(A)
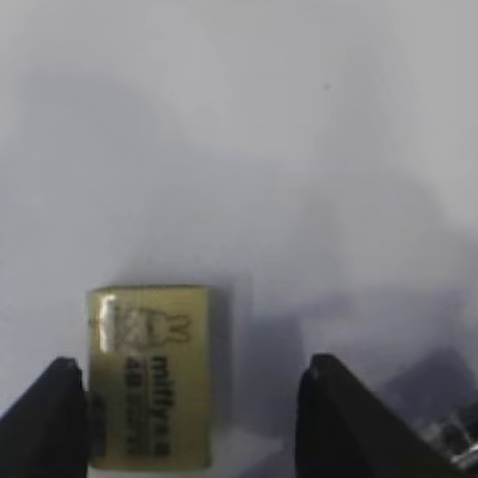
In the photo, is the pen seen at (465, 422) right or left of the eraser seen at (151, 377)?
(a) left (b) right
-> (b)
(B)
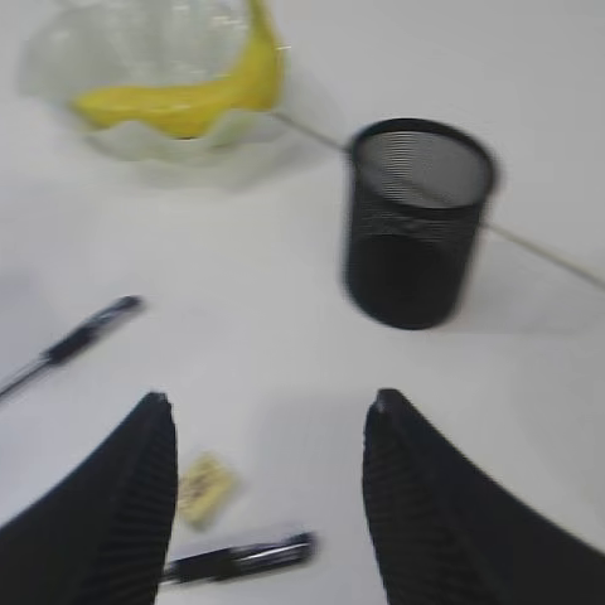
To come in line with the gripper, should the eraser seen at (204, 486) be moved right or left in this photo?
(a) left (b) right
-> (b)
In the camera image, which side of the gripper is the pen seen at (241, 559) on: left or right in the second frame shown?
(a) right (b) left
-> (b)
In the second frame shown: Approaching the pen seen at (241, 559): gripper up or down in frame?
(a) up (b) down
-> (b)
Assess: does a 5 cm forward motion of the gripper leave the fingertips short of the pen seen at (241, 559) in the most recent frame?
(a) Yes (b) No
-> (a)
